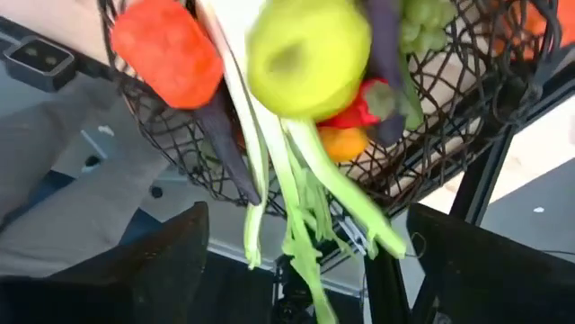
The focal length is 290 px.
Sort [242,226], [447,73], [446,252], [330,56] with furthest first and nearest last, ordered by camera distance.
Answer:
[242,226] > [447,73] > [330,56] > [446,252]

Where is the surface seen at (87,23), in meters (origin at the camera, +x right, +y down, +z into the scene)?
(-0.204, -0.146, 0.299)

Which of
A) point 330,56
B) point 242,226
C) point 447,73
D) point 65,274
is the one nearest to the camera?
point 65,274

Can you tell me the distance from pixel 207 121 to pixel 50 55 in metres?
0.192

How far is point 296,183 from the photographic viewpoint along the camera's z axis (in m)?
0.260

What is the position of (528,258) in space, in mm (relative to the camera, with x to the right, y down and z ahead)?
(55, 21, 65)

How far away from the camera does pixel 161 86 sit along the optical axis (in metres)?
0.200

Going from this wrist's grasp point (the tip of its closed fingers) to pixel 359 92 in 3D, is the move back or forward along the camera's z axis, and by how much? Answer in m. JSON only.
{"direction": "forward", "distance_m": 0.094}

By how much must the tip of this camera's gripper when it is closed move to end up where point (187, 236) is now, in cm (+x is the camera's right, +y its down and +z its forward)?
(-3.8, 0.2, -2.5)

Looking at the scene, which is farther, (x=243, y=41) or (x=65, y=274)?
(x=243, y=41)

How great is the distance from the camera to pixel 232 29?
0.196m

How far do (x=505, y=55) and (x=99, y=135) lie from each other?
164.9 centimetres

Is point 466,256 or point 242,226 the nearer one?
point 466,256

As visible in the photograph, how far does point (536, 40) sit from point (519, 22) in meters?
0.019

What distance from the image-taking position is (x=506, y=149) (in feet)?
0.870

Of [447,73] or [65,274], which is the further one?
[447,73]

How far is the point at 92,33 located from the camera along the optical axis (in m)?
0.305

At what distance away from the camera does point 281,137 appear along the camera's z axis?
9.54 inches

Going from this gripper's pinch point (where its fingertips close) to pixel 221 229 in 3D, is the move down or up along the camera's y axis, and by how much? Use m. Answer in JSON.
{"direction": "down", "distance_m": 0.422}

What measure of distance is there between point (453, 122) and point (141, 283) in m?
0.345

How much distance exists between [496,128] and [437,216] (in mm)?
232

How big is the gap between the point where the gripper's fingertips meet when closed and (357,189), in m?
0.165

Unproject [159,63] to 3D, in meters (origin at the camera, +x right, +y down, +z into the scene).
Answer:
(-0.082, -0.066, 0.190)

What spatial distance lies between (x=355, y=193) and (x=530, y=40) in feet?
0.566

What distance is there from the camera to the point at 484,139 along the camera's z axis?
27.1 centimetres

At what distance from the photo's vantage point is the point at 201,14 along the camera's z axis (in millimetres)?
196

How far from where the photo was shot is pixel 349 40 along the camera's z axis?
16.8 cm
